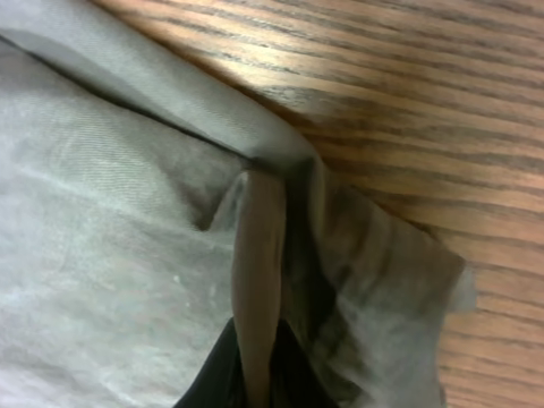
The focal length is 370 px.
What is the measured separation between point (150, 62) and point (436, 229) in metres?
0.105

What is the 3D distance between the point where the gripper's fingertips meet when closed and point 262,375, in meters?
0.025

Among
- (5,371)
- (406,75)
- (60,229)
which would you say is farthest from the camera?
(5,371)

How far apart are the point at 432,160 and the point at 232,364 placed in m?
0.085

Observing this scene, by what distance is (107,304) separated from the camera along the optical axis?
0.135 meters

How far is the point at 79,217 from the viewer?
0.123 m

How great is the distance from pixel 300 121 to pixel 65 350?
0.421 ft

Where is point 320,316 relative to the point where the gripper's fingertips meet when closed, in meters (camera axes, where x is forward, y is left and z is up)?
(0.035, -0.021, -0.005)

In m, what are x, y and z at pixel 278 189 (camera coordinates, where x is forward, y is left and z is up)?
(0.114, -0.002, 0.004)

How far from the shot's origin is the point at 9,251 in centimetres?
12.9

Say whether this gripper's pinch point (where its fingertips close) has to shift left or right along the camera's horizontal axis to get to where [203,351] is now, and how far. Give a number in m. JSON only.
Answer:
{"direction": "left", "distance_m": 0.022}

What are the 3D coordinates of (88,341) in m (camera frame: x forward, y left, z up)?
(0.142, 0.072, -0.054)

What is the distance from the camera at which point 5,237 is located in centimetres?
12.8

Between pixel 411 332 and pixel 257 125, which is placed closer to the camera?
pixel 257 125

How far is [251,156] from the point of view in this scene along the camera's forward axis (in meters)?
0.114

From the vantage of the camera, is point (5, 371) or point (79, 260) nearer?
point (79, 260)

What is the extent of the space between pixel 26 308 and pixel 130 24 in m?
0.112

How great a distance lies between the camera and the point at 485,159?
0.370 feet

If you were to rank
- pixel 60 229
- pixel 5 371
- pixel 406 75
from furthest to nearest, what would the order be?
1. pixel 5 371
2. pixel 60 229
3. pixel 406 75

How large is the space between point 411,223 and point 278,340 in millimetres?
70

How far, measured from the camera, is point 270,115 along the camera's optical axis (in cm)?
10.9

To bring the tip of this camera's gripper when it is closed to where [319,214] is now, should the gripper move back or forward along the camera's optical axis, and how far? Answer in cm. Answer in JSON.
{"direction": "forward", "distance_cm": 2.2}

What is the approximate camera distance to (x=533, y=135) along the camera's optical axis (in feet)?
0.355

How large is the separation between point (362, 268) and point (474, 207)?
0.040 m

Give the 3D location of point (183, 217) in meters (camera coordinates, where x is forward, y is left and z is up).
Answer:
(0.118, 0.029, -0.004)

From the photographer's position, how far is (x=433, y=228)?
0.124m
